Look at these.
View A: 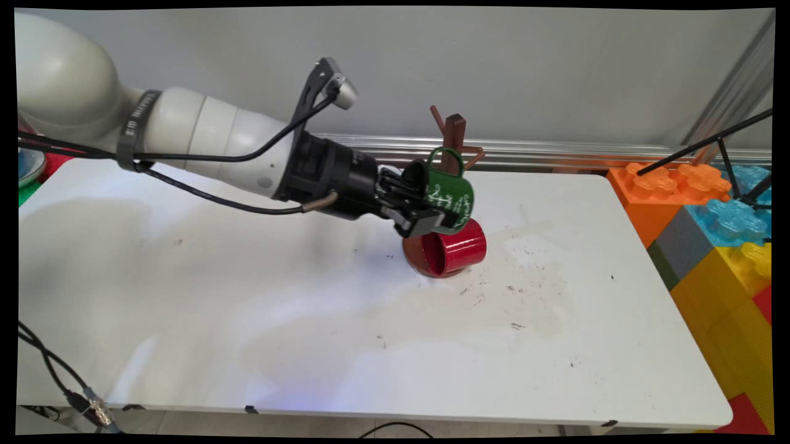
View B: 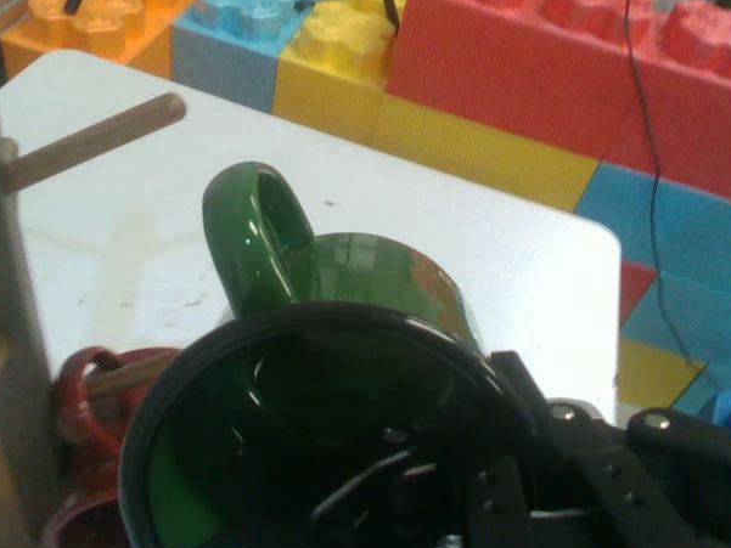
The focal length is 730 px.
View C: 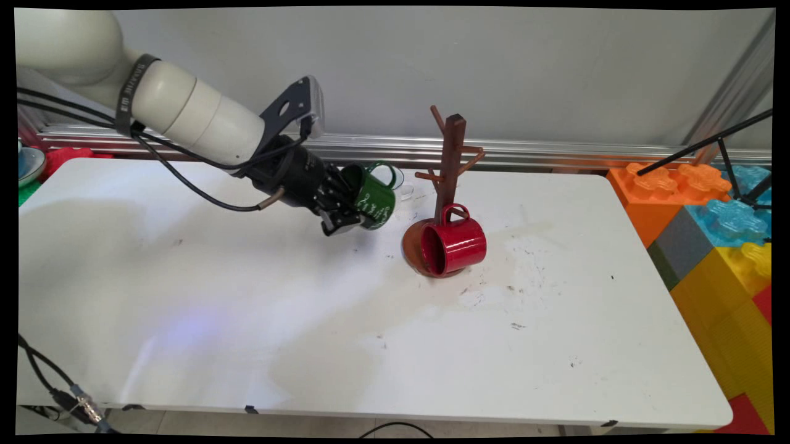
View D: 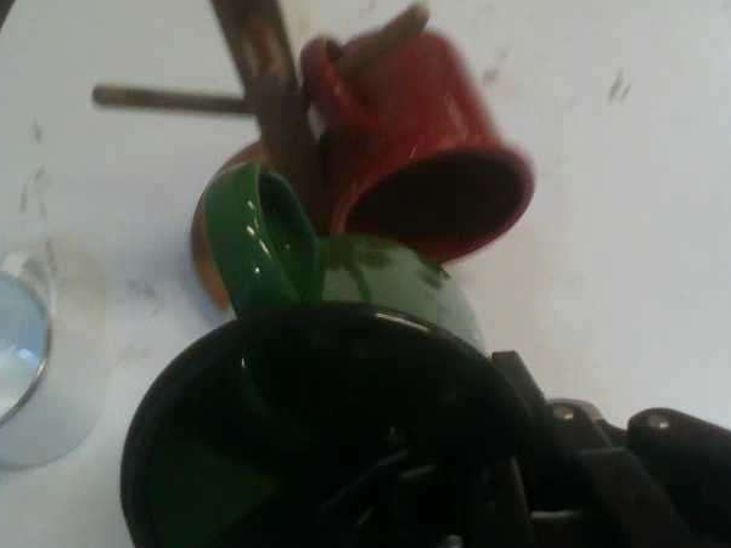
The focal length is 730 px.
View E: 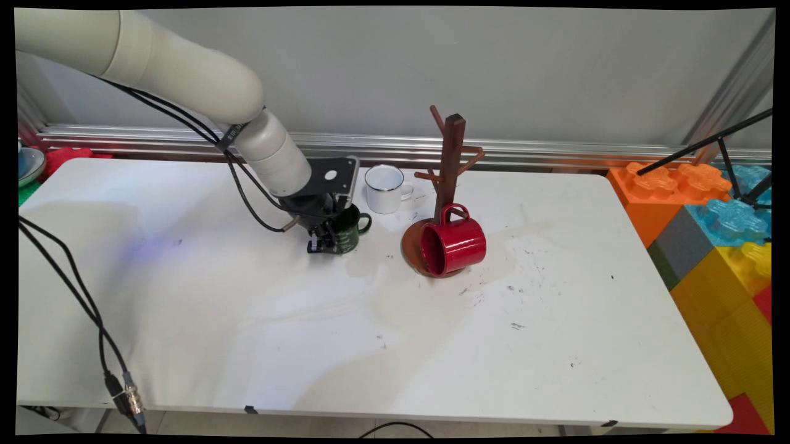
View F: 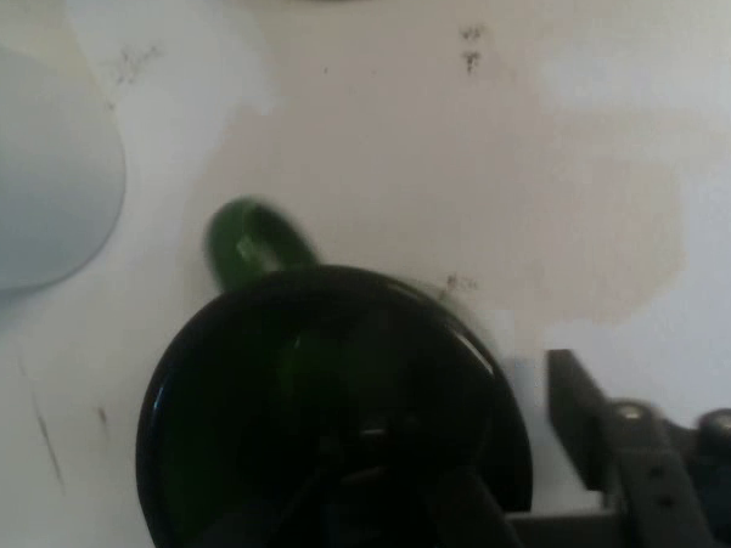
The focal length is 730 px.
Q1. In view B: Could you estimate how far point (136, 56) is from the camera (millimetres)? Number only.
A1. 907

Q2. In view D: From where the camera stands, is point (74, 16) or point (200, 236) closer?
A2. point (200, 236)

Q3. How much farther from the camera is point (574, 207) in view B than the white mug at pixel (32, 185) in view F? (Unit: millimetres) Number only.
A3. 814

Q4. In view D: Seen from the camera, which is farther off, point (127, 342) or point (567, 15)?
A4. point (567, 15)

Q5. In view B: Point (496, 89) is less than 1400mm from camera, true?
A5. yes

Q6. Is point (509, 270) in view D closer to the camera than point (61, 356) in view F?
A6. no

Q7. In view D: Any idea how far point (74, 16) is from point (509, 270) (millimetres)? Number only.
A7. 364

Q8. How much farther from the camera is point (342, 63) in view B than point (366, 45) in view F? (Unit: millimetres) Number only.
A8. 738

